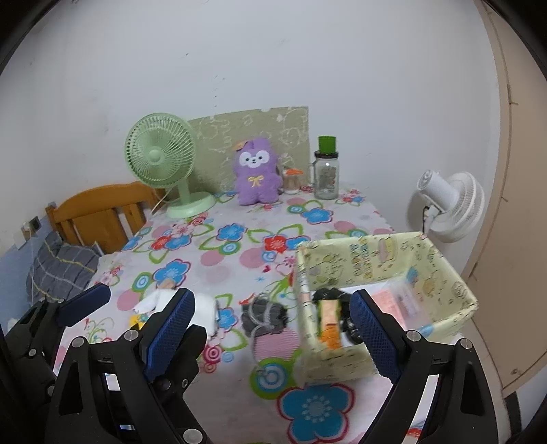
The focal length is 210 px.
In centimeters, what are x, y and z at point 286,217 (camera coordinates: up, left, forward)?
(4.2, -3.7, 53.8)

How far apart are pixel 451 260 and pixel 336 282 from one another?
119.7 cm

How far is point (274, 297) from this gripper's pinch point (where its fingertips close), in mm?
199

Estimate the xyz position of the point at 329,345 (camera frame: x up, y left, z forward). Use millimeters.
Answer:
(-108, -55, 178)

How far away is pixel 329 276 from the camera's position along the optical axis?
285mm

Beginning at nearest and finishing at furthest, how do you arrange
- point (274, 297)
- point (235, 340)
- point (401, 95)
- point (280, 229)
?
1. point (235, 340)
2. point (274, 297)
3. point (280, 229)
4. point (401, 95)

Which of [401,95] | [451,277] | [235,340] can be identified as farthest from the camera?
[401,95]

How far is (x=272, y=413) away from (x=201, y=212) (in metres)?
0.56

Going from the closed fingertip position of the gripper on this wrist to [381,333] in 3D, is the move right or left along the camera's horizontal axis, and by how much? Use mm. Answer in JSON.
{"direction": "right", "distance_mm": 45}

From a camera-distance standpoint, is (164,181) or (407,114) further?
(407,114)

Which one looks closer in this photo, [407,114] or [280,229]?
[280,229]

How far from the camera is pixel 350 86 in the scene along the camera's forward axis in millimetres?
543

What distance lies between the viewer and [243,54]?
49.4 cm

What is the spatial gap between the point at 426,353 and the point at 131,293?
0.45 metres

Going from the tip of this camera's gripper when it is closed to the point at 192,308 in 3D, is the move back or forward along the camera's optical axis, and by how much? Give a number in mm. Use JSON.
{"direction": "back", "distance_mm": 23}

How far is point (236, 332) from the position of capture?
0.27 metres

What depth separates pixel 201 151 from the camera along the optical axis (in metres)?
0.67

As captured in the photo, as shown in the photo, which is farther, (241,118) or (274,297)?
(241,118)

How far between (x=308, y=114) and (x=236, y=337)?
661 millimetres

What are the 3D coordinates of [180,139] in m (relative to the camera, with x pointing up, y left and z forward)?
(0.238, 0.229, 0.455)

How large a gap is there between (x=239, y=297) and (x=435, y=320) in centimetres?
29.9

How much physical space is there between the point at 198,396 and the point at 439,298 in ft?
1.06

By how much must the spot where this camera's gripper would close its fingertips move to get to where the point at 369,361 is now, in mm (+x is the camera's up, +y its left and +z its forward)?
(-75, -84, 16)

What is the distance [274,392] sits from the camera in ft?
0.63

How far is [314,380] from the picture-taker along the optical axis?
173 mm

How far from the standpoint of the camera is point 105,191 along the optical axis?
0.69m

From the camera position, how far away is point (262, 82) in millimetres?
552
